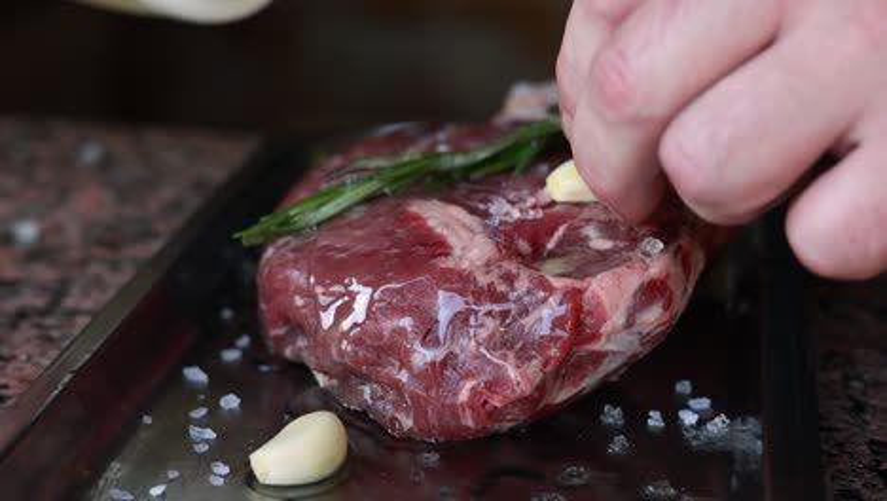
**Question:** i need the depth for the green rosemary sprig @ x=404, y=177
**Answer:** 611 mm

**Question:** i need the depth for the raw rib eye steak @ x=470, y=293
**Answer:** 548 mm

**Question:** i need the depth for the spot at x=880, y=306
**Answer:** 665 mm

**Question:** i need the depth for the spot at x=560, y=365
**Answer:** 547 mm

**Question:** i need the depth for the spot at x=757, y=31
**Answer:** 469 mm

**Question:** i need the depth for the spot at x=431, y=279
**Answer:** 553 mm

